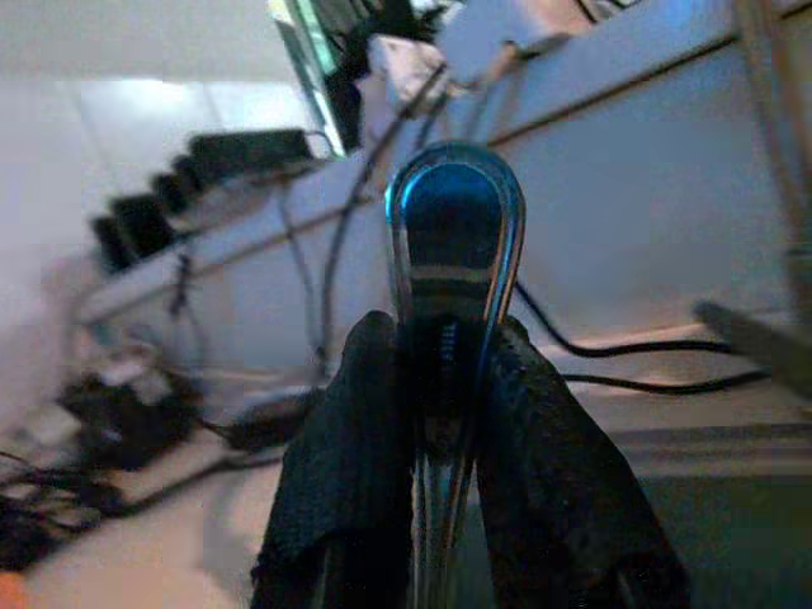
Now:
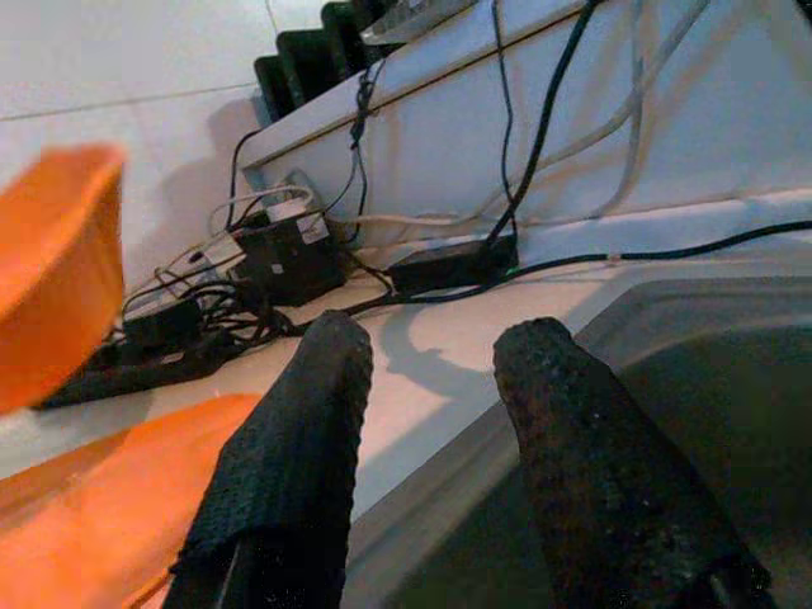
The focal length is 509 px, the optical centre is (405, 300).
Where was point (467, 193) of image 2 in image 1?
[289, 350]
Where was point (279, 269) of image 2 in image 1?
[115, 436]
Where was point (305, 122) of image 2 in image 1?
[137, 284]
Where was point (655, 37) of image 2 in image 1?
hidden
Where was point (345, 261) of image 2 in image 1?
[188, 416]
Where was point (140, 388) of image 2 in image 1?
out of view
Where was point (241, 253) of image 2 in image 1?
[74, 421]
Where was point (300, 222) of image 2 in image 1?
[137, 384]
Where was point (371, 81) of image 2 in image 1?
[188, 255]
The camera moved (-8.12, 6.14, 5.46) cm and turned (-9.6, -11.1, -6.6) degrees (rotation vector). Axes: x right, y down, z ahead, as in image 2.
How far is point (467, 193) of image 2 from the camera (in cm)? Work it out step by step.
In image 1: (289, 350)
Lens distortion: small
Corrected for the turn = (289, 350) rotated by (9.6, 11.1, 6.6) degrees = (390, 257)
Shift in x = 390 - 467 = -77 px
Pixels from centre = 390 - 405 = -15 px
Depth = (focal length × move right - pixels from centre × move ahead) / shift = (509 × (-8.12) - (-15) × 5.46) / (-77) = (-4133.08 - (-81.9)) / (-77) = -4051.18 / (-77) = 52.6 cm
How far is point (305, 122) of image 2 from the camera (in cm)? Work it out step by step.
In image 1: (137, 284)
Lens distortion: small
Corrected for the turn = (137, 284) rotated by (9.6, 11.1, 6.6) degrees = (256, 178)
Shift in y = 178 - 122 = 56 px
Pixels from centre = 178 - 300 = -122 px
Depth = (focal length × move down - pixels from centre × move ahead) / shift = (509 × 6.14 - (-122) × 5.46) / 56 = (3125.26 - (-666.12)) / 56 = 3791.38 / 56 = 67.7 cm
